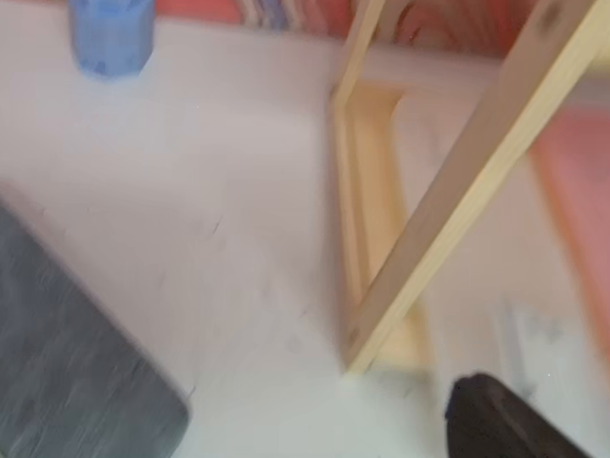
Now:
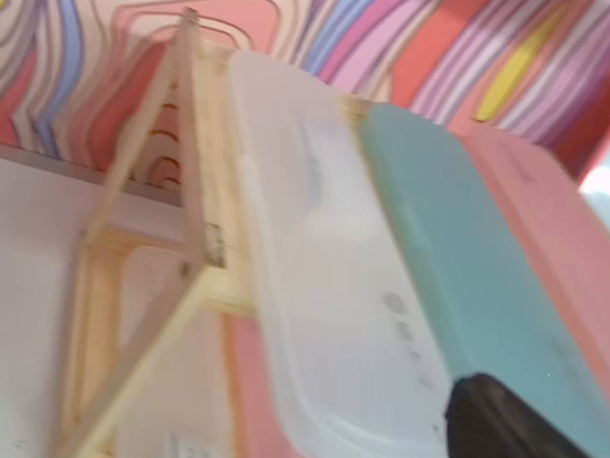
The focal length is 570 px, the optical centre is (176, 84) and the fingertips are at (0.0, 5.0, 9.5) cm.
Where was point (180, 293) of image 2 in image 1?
[548, 53]
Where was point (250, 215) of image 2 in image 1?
out of view
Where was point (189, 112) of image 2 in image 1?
out of view
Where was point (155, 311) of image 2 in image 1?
[488, 111]
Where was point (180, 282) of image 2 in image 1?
[540, 41]
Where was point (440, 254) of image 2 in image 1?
out of view
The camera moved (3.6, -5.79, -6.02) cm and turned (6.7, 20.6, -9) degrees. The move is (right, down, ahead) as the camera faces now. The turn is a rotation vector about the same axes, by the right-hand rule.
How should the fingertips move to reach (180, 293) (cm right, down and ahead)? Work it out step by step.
Match in image 1: (548, 53)
Lens distortion: small, but non-square pixels can throw off triangulation
Depth ≈ 23.6 cm
Right of the camera ≈ 0.2 cm
Down from the camera ≈ 8.1 cm
Offset = (right, down, depth) - fingertips = (0.2, 8.1, 23.6) - (0.0, 5.0, 9.5) = (0.2, 3.1, 14.1) cm
Is that point where the fingertips would close? no
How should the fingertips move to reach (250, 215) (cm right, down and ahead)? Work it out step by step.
Match in image 1: out of view, so can't triangulate
Depth ≈ 25.7 cm
Right of the camera ≈ 3.4 cm
Down from the camera ≈ 5.5 cm
Offset = (right, down, depth) - fingertips = (3.4, 5.5, 25.7) - (0.0, 5.0, 9.5) = (3.4, 0.5, 16.2) cm
Is that point where the fingertips would close? no
